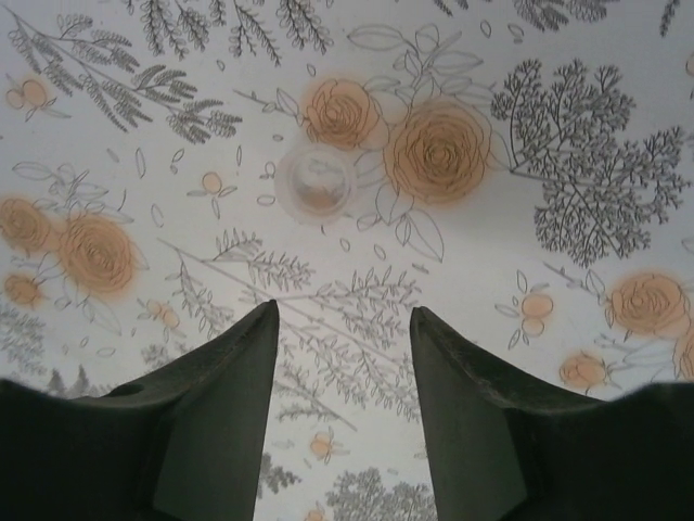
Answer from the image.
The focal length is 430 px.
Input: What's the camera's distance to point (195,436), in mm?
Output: Depth: 69 mm.
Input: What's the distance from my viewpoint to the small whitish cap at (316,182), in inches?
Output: 7.1 in.
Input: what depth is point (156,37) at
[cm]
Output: I'd say 17.2 cm.
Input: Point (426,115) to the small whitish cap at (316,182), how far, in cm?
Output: Looks like 5.2 cm.
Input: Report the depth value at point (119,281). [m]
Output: Roughly 0.217 m from the viewpoint.
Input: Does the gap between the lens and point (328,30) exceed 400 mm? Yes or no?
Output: no
